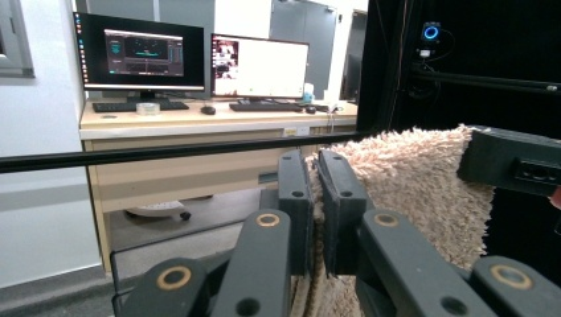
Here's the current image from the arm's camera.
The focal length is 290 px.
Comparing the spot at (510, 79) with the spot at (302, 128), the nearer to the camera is the spot at (510, 79).
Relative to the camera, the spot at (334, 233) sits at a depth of 8 cm.
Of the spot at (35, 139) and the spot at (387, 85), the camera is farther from the spot at (387, 85).
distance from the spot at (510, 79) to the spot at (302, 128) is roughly 95 cm
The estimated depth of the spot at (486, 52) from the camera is 123 cm.
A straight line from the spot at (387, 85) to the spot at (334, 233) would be 152 cm long.
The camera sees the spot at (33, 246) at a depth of 116 cm.
